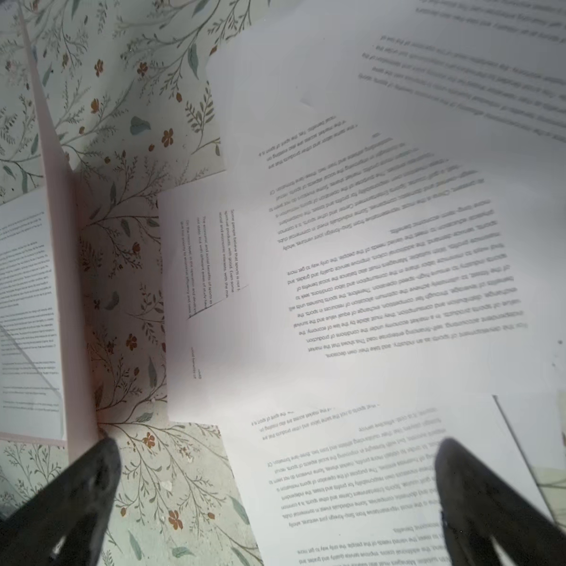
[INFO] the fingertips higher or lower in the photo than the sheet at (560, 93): lower
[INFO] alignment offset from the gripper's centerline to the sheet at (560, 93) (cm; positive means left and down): (-16.0, -9.3)
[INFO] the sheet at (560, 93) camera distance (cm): 17.6
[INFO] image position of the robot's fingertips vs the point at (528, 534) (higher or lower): higher
